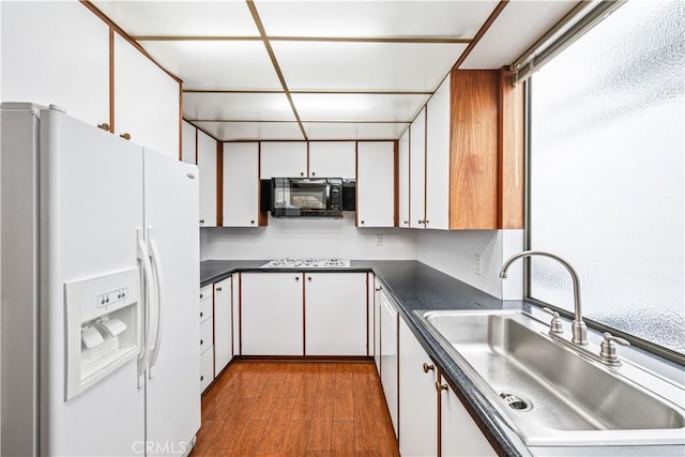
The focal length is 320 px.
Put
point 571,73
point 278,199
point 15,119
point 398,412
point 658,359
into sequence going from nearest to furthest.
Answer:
point 15,119, point 658,359, point 571,73, point 398,412, point 278,199

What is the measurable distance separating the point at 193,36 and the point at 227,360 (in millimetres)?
2483

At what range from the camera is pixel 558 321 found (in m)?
1.24

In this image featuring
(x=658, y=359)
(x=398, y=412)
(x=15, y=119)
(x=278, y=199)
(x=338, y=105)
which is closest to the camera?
(x=15, y=119)

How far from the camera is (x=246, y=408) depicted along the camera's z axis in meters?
2.27

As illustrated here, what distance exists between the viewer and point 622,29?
1.21 meters

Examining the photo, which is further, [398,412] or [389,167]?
[389,167]

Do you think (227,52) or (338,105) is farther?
(338,105)

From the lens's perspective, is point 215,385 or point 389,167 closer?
point 215,385

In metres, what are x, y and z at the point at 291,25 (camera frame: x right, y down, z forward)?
(-0.22, -0.89, 1.39)

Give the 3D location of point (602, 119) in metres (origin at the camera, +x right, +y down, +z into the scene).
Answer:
(1.06, -0.45, 1.30)

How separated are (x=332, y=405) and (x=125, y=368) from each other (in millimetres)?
1541

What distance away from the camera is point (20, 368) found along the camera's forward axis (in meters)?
0.85

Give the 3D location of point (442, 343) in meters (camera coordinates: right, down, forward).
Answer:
(0.36, 0.41, 1.14)

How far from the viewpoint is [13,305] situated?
0.85 metres

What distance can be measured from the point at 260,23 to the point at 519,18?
108cm

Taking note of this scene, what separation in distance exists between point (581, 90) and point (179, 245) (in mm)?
1979

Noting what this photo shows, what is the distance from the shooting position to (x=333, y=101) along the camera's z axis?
2.25 metres

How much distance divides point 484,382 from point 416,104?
1956mm

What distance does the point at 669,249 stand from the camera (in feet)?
3.40

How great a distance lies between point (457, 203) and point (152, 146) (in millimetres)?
1686

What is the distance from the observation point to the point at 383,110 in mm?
2441

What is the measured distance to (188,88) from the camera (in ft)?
6.73
